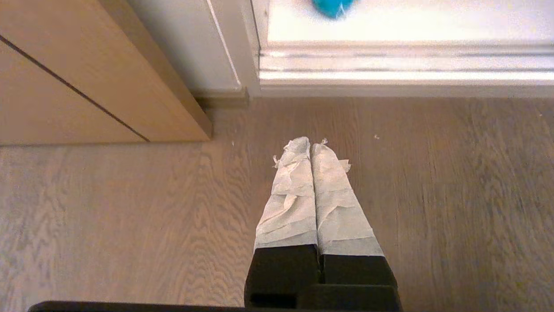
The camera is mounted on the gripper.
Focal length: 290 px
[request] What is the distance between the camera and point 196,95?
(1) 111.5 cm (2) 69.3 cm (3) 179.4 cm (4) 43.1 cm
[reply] (2)
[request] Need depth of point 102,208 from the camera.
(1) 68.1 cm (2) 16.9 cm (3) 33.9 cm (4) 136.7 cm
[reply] (1)
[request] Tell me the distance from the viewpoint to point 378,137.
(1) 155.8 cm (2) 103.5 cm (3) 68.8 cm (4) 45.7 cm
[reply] (3)
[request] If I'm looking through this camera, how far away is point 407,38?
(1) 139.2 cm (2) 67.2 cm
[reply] (2)
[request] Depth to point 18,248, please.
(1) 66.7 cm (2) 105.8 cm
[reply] (1)
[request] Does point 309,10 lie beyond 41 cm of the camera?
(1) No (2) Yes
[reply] (2)
